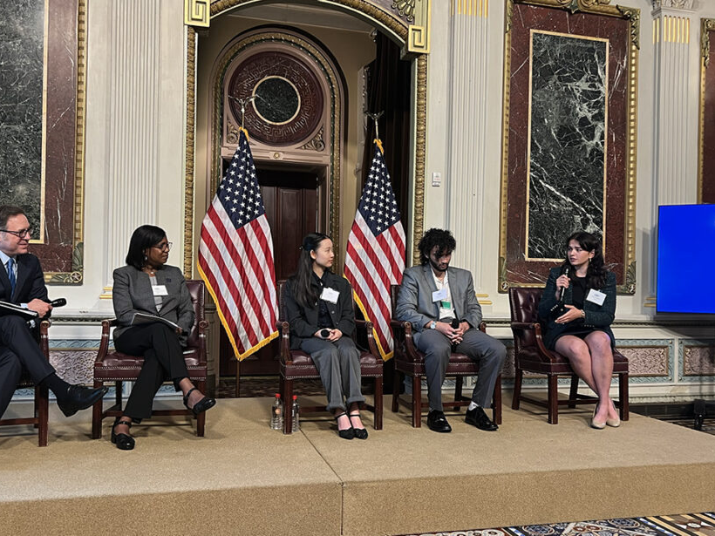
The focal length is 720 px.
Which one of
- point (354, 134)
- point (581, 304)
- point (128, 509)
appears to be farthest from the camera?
point (354, 134)

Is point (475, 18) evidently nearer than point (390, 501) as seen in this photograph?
No

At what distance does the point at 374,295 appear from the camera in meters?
5.17

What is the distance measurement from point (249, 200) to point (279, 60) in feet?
8.27

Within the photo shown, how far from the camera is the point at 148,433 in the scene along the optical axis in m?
3.81

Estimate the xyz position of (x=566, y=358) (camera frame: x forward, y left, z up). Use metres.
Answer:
(4.34, -1.26, -0.55)

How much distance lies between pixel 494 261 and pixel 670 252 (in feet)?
4.43

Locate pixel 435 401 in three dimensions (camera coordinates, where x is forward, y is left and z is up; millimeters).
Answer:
(4063, -440, -751)

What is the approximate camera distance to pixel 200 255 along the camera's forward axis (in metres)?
4.86

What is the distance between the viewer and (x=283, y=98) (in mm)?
7019

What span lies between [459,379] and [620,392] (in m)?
0.98

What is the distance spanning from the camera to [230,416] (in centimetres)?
432

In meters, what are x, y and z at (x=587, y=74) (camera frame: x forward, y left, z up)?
(5.67, -1.81, 1.53)

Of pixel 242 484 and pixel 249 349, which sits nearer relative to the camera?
pixel 242 484

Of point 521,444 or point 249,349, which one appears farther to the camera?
point 249,349

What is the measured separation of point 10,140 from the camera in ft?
15.2

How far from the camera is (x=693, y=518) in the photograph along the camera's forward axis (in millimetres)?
3202

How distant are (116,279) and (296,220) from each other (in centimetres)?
355

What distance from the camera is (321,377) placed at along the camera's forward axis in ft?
12.8

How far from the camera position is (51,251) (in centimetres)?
470

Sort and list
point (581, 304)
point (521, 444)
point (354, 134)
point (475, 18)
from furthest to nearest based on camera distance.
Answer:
point (354, 134)
point (475, 18)
point (581, 304)
point (521, 444)

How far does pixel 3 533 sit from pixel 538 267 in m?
4.05

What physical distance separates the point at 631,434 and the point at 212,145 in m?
4.52
